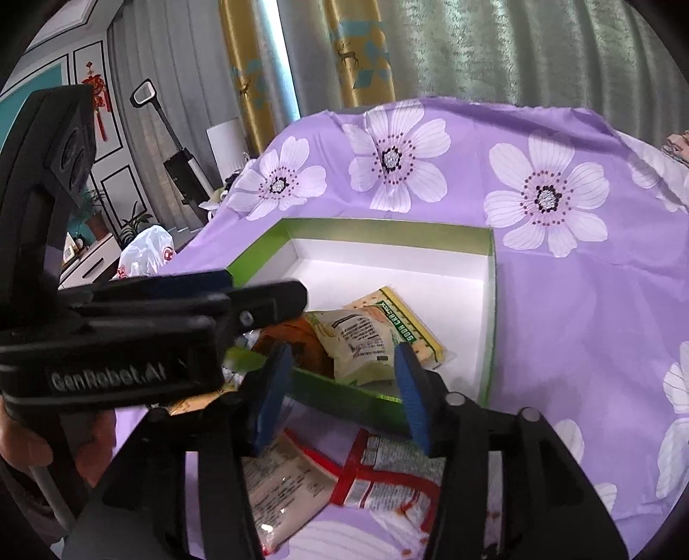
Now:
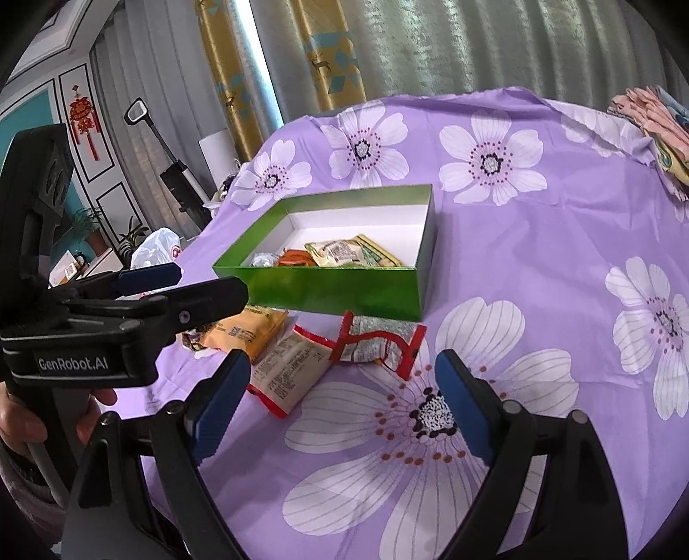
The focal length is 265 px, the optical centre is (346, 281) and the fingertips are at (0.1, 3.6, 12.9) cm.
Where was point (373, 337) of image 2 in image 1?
[396, 484]
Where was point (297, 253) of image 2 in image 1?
[296, 325]
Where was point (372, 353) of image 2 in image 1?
[390, 506]
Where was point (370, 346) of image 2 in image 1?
[390, 497]
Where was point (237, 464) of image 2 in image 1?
out of view
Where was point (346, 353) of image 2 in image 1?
[355, 495]
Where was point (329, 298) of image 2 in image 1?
[338, 398]
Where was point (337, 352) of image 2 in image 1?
[342, 489]
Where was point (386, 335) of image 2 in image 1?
[414, 483]
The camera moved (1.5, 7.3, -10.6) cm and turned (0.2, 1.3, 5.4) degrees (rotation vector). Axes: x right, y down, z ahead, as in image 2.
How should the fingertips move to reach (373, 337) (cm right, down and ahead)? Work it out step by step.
Match in image 1: (396, 484)
Lens distortion: too large to triangulate
Depth by eye ≈ 23.4 cm
Right of the camera ≈ 2.5 cm
Down from the camera ≈ 5.1 cm
From the fingertips = (right, down, depth) - fingertips = (2.5, 5.1, 23.4) - (0.1, 3.6, 12.9) = (2.4, 1.5, 10.5) cm
If I closed now, would that point be between the fingertips? no
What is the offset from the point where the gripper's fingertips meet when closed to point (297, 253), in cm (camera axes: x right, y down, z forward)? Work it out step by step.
Match in image 1: (296, 325)
Lens distortion: small
Without the rotation = (296, 325) rotated by (-0.2, -1.3, -5.4) degrees = (294, 331)
Parallax in y = 331 - 253 = 78 px
Pixels from centre = 331 - 281 = 50 px
Depth = (focal length × move down - pixels from centre × move ahead) / parallax = (265 × 7.3 - 50 × (-10.6)) / 78 = (1934.5 - (-530)) / 78 = 2464.5 / 78 = 31.6 cm
Right of the camera = (x - centre x) × depth / focal length = (297 - 346) × 31.6 / 265 = -5.8 cm
Down from the camera = (y - centre y) × depth / focal length = (253 - 281) × 31.6 / 265 = -3.3 cm
From the fingertips = (right, down, depth) - fingertips = (-5.8, -3.3, 31.6) - (0.1, 3.6, 12.9) = (-5.9, -6.9, 18.7) cm
If I closed now, would that point be between the fingertips? no
